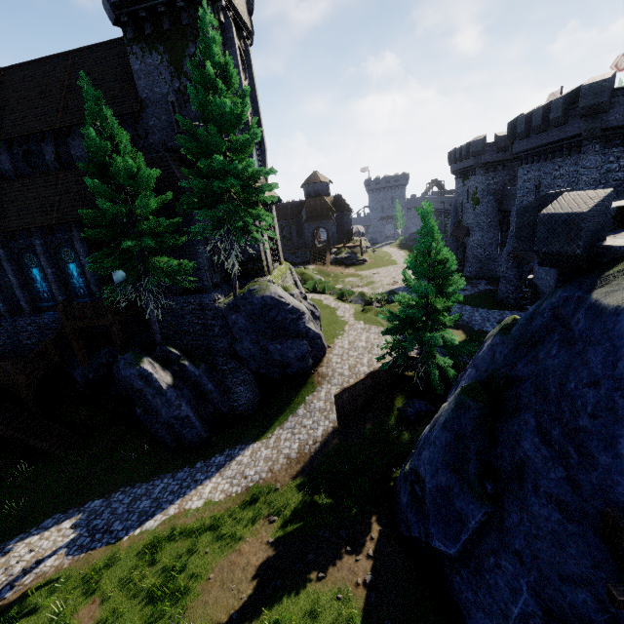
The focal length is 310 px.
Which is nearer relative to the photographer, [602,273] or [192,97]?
[602,273]

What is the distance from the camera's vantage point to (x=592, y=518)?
6.89 meters

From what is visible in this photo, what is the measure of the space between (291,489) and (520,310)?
2755 cm

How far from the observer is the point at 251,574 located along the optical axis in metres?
11.8

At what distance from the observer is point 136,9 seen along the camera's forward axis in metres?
18.0

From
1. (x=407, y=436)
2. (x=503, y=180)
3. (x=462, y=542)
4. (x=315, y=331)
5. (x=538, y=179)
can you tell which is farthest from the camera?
(x=503, y=180)

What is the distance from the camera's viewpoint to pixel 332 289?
122ft

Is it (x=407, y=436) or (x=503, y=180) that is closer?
(x=407, y=436)

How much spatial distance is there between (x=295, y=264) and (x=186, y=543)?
1850 inches

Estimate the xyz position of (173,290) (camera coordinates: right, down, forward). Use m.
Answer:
(-9.34, -1.47, 20.97)

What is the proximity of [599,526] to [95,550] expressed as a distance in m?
18.0

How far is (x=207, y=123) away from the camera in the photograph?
15672mm

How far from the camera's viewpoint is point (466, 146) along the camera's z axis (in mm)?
40125

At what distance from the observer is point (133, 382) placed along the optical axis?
685 inches

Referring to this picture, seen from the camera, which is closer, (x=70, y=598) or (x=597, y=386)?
(x=597, y=386)

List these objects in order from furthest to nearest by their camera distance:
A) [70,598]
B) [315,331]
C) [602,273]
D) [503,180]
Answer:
1. [503,180]
2. [315,331]
3. [70,598]
4. [602,273]

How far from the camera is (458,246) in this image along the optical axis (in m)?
49.4

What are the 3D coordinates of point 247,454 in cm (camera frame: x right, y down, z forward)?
(-361, 795, 1736)

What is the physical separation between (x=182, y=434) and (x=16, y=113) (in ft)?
82.2

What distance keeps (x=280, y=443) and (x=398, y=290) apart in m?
28.5

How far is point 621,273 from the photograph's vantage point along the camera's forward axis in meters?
8.22

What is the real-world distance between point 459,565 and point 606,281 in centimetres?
969

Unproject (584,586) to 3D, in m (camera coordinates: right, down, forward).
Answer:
(6.00, 6.05, 6.88)
